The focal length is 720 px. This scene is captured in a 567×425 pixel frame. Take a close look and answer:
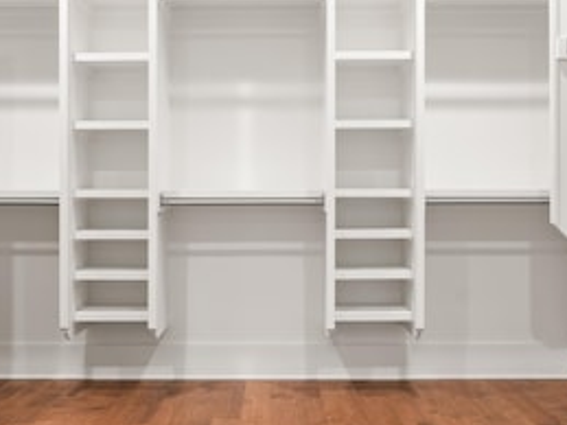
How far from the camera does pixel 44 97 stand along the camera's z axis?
3.63 metres

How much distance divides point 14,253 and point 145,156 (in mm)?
848

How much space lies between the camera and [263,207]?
12.1 feet

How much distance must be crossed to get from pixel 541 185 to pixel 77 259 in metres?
2.36

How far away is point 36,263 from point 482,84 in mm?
2471

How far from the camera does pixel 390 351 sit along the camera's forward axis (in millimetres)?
3712

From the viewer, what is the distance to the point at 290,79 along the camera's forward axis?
146 inches

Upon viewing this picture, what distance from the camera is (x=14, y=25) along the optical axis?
141 inches

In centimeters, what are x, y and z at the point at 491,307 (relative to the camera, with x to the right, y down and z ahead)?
(106, 48, 377)

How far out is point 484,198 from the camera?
3.41 m

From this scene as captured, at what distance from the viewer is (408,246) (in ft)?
11.6

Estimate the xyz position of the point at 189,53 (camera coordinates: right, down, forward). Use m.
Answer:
(-0.49, -0.82, 3.67)

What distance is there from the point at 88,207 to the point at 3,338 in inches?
32.5

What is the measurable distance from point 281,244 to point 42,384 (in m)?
1.38

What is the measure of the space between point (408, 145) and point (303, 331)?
1.08 m

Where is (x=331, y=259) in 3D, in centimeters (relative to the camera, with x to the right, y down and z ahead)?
(21, 21, 333)

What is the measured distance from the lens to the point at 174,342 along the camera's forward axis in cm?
369

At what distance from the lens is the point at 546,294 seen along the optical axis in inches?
149
